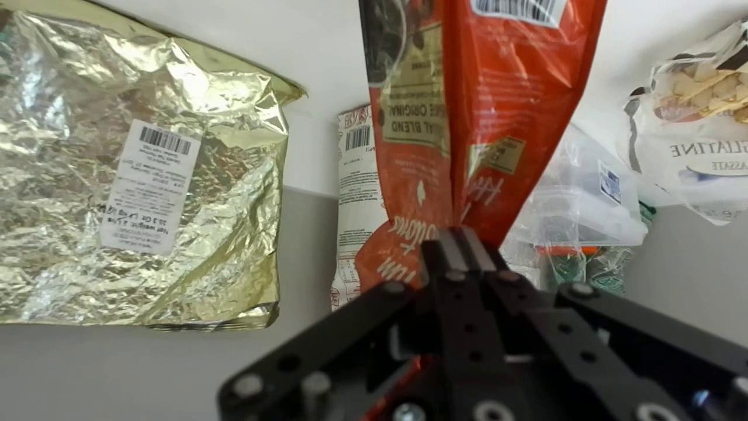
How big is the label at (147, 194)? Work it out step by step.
True span ≈ 10.7 cm
Endpoints: (133, 250), (165, 130)
Span in the image = √((165 − 133)² + (250 − 130)²) = 124 px
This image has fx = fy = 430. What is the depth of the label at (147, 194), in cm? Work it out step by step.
Distance from the camera = focal length × true span ÷ span in the image = 430 × 10.7 ÷ 124 = 37.1 cm
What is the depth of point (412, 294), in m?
0.12
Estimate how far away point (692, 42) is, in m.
0.34
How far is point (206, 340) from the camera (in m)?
0.43
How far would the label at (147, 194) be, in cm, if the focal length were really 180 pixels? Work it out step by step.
Distance from the camera = focal length × true span ÷ span in the image = 180 × 10.7 ÷ 124 = 15.5 cm
